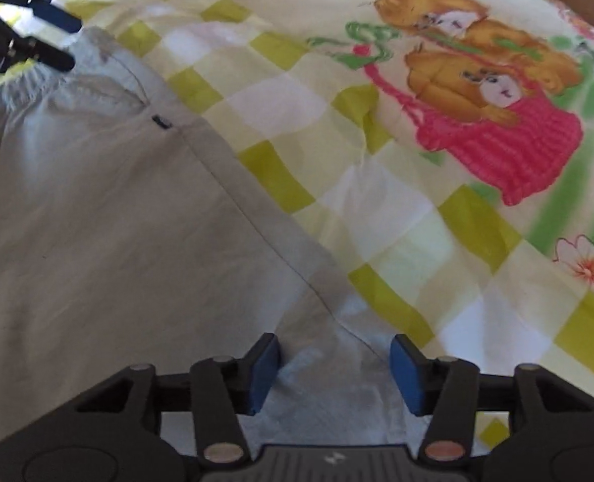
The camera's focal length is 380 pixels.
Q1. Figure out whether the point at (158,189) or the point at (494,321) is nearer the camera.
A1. The point at (494,321)

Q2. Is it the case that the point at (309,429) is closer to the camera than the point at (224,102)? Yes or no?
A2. Yes

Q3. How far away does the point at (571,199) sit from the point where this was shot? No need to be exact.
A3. Approximately 22 cm

